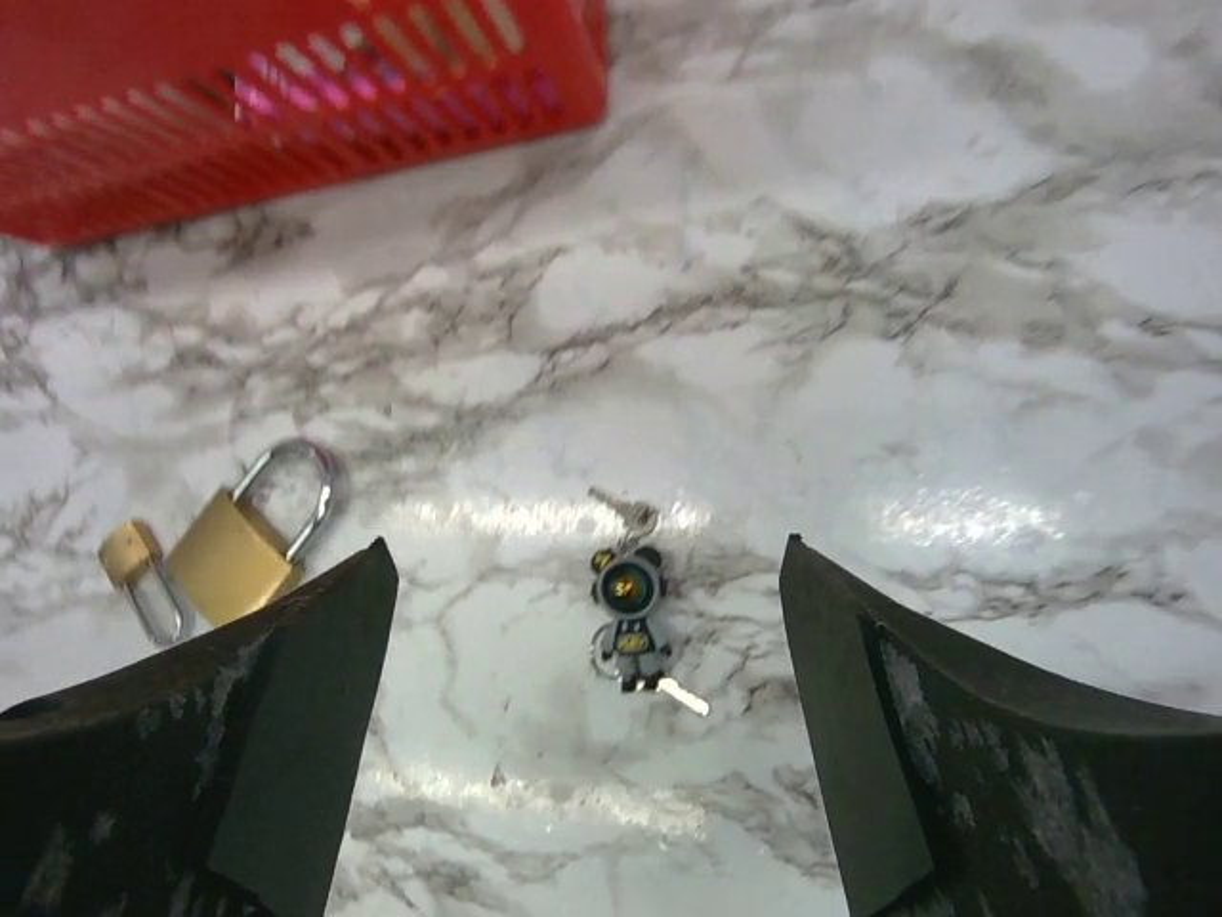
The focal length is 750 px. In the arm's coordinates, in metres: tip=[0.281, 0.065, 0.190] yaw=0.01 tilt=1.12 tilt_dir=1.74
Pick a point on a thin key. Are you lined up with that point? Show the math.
Thin key: pixel (669, 686)
Going straight down, the gripper lands at: (732, 599)
Offset right in the picture ≈ -0.028 m
Offset up in the picture ≈ -0.036 m
Picture right, in the arm's axes = (cos(yaw), sin(yaw)) = (cos(0.01), sin(0.01)) = (1.000, 0.010)
Picture up, in the arm's axes = (-sin(yaw), cos(yaw)) = (-0.010, 1.000)
Move = offset right * picture right + offset up * picture up = -0.028 * (1.000, 0.010) + (-0.036) * (-0.010, 1.000) = (-0.028, -0.036) m
Goal = tip + move = (0.281, 0.065) + (-0.028, -0.036) = (0.253, 0.029) m
Length of the move = sqrt((-0.028)^2 + (-0.036)^2) = 0.046 m
Lined up (within 0.02 m)? 0.046 >= 0.02, so no
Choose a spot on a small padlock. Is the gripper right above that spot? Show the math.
Small padlock: pixel (231, 562)
Going straight down, the gripper lands at: (732, 599)
Offset right in the picture ≈ -0.246 m
Offset up in the picture ≈ 0.021 m
Picture right, in the arm's axes = (cos(yaw), sin(yaw)) = (cos(0.01), sin(0.01)) = (1.000, 0.010)
Picture up, in the arm's axes = (-sin(yaw), cos(yaw)) = (-0.010, 1.000)
Move = offset right * picture right + offset up * picture up = -0.246 * (1.000, 0.010) + 0.021 * (-0.010, 1.000) = (-0.246, 0.019) m
Goal = tip + move = (0.281, 0.065) + (-0.246, 0.019) = (0.035, 0.084) m
Length of the move = sqrt((-0.246)^2 + 0.019^2) = 0.247 m
Lined up (within 0.02 m)? 0.247 >= 0.02, so no
